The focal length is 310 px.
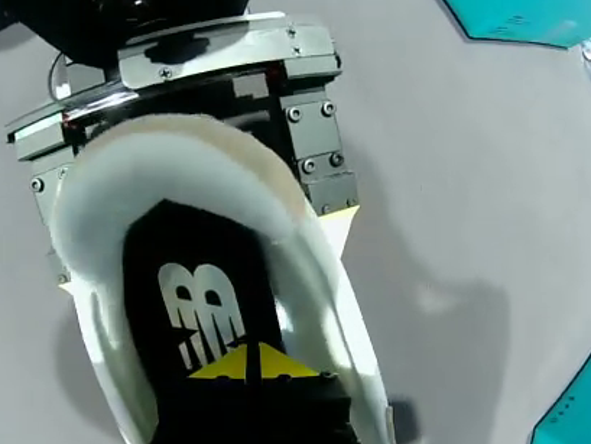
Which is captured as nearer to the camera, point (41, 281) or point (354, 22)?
point (41, 281)

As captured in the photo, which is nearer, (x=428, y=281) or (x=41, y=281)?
(x=41, y=281)

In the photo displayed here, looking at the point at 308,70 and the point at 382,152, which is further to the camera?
the point at 382,152

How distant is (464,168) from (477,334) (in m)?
0.119

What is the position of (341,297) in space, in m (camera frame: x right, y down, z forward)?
(0.013, 0.020, 0.082)

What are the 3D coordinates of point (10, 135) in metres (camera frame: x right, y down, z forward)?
(-0.108, -0.036, 0.076)

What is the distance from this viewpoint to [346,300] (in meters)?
0.082

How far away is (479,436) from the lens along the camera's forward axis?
0.190 m

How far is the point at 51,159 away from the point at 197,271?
0.073 m

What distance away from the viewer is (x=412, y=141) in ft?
0.596

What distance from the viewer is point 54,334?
0.427ft

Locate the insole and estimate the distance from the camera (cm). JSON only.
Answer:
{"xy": [197, 300], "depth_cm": 10.9}

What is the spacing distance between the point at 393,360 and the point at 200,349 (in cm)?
12.4

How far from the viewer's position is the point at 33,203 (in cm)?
13.2

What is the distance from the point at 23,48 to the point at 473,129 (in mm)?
339

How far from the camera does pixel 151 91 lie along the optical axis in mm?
92

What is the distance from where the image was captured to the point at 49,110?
8.1 centimetres

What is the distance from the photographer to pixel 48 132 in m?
0.082
